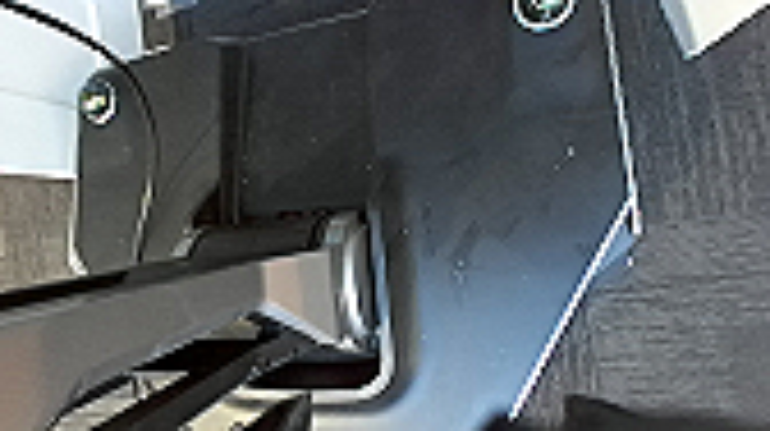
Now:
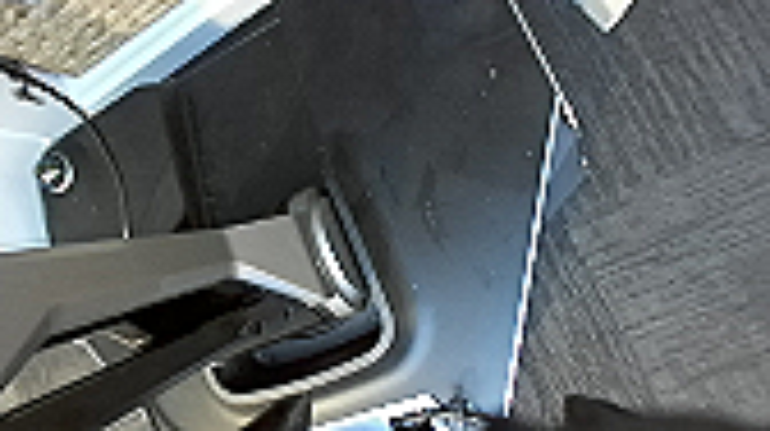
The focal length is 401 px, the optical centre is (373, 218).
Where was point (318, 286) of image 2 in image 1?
[333, 327]
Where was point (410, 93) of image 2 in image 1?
[479, 143]
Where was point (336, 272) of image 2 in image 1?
[354, 312]
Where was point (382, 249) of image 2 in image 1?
[403, 290]
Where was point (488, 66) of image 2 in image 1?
[567, 143]
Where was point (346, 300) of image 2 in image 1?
[354, 340]
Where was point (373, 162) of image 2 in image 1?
[420, 201]
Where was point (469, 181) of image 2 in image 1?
[511, 253]
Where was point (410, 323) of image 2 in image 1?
[408, 369]
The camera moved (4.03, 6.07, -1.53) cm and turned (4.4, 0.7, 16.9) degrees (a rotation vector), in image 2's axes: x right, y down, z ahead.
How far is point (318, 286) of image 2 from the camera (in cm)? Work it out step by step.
Same point in image 1: (333, 327)
Lens distortion: small
With the camera's turn undone = (333, 327) rotated by (-4.4, -0.7, -16.9) degrees = (366, 368)
Shift in y = 368 - 286 = 82 px
Pixels from centre = 368 - 218 = 150 px
Depth = (focal length * move down - pixels from centre * move ahead) / shift = (401 * 6.07 - 150 * (-1.53)) / 82 = (2434.07 - (-229.5)) / 82 = 2663.57 / 82 = 32.5 cm
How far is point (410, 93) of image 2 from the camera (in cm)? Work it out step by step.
Same point in image 1: (479, 143)
Lens distortion: small
With the camera's turn undone = (479, 143) rotated by (-4.4, -0.7, -16.9) degrees = (451, 148)
Shift in y = 148 - 93 = 55 px
Pixels from centre = 148 - 218 = -70 px
Depth = (focal length * move down - pixels from centre * move ahead) / shift = (401 * 6.07 - (-70) * (-1.53)) / 55 = (2434.07 - 107.1) / 55 = 2326.97 / 55 = 42.3 cm
